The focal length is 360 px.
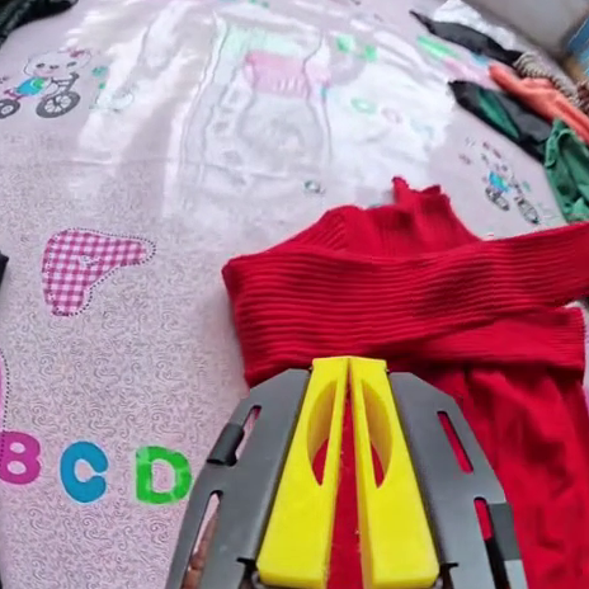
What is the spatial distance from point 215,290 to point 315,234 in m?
0.126

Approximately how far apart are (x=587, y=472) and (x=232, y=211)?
23.47 inches

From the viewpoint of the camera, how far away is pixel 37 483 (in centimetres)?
22.5

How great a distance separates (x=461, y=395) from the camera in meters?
0.343

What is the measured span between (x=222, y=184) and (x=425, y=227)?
26.3cm

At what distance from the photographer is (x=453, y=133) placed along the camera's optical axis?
643 millimetres

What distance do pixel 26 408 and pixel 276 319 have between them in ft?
0.770

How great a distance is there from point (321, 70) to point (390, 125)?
16.8 centimetres

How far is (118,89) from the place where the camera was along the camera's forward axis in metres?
0.454

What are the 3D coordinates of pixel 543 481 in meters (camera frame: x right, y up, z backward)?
(0.315, -0.224, -0.335)

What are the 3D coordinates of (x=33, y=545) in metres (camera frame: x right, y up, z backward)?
(-0.223, -0.185, -0.199)

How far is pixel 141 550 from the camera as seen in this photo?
0.715ft

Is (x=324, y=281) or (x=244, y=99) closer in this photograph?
(x=324, y=281)

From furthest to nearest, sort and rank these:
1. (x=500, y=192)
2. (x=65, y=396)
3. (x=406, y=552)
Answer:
(x=500, y=192) > (x=65, y=396) > (x=406, y=552)

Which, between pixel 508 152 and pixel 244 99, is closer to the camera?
pixel 244 99

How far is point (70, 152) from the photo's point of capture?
1.261 feet

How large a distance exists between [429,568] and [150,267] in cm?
34.0

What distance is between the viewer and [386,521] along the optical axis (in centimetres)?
6.3

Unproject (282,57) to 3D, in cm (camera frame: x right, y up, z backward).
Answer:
(-3.1, 43.4, -59.0)

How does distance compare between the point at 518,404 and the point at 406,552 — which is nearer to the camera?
the point at 406,552

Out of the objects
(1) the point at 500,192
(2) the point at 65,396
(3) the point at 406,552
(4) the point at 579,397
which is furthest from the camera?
(1) the point at 500,192

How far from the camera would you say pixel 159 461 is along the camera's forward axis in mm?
257

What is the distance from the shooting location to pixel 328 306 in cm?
31.0
